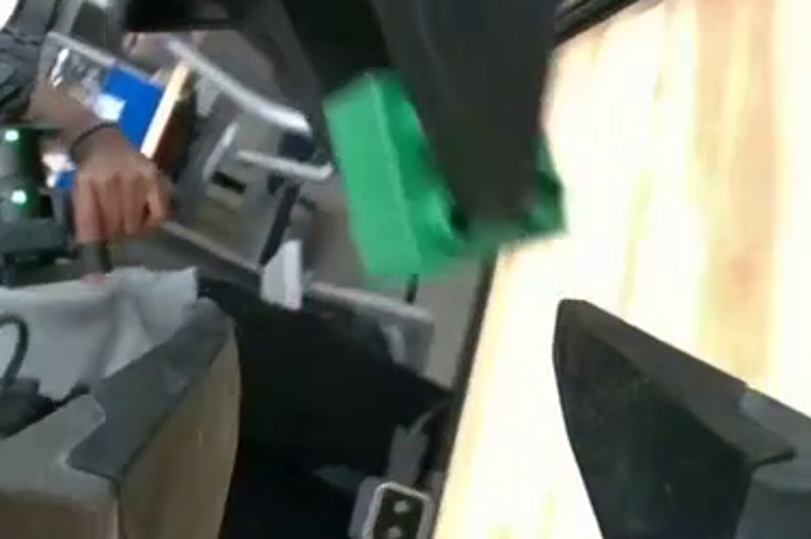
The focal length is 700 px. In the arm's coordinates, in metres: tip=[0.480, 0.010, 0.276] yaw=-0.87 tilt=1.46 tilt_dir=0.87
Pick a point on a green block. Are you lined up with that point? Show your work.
Green block: pixel (410, 233)
Going straight down, the gripper lands: right of the image
Offset right in the image ≈ 0.014 m (measured in the arm's xy plane; from this camera angle, the point appears left of the landing spot)
Offset up in the image ≈ 0.008 m
Image right, in the arm's axes = (cos(yaw), sin(yaw)) = (cos(-0.87), sin(-0.87)) = (0.645, -0.764)
Image up, in the arm's axes = (-sin(yaw), cos(yaw)) = (0.764, 0.645)
Move = offset right · image right + offset up · image up = 0.014 · (0.645, -0.764) + 0.008 · (0.764, 0.645) = (0.015, -0.006) m
New position = tip + move = (0.480, 0.010) + (0.015, -0.006) = (0.495, 0.004) m
Distance to move = √(0.015² + (-0.006)²) = 0.016 m
Lined up (within 0.02 m)? 0.016 < 0.02, so yes
